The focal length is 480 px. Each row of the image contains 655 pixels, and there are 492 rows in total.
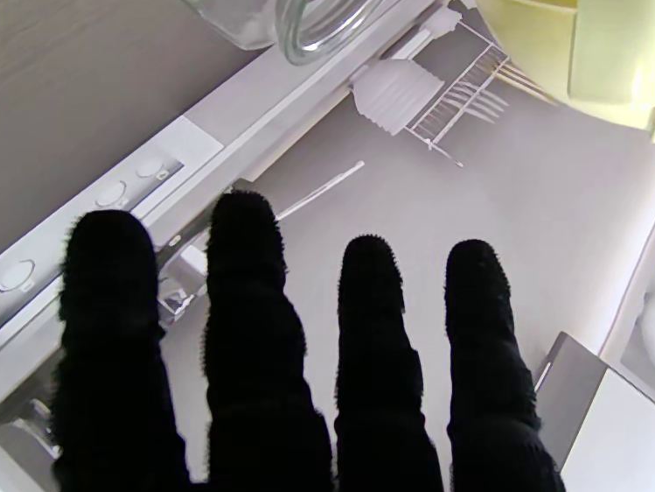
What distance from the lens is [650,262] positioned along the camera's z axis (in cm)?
51.7

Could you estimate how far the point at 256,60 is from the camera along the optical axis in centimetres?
52.1

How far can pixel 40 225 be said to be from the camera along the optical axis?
0.439 m

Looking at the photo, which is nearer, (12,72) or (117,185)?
(12,72)

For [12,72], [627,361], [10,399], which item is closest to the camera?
[12,72]

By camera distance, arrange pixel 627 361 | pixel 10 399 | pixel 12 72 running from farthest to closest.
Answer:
pixel 627 361
pixel 10 399
pixel 12 72

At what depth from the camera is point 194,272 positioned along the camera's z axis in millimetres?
455

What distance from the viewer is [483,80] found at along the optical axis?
56.2 centimetres

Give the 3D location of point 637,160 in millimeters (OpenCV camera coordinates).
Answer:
(383, -105, 562)

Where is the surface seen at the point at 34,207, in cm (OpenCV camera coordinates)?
(-24.6, -3.3, 41.3)

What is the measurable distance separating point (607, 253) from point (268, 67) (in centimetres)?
42.6

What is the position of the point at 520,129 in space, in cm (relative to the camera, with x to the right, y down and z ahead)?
(22.9, -13.8, 54.8)

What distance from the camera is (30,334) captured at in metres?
0.411

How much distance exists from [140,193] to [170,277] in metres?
0.088

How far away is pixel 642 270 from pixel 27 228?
0.616m

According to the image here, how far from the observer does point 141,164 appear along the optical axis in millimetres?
474

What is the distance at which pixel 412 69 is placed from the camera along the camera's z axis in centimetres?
54.7

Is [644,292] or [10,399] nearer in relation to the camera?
[10,399]

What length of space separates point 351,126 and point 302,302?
0.199m

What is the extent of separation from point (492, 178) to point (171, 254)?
346 mm

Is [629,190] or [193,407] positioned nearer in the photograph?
[193,407]

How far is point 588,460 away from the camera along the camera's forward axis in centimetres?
42.9

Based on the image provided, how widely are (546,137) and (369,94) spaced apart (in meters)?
0.218
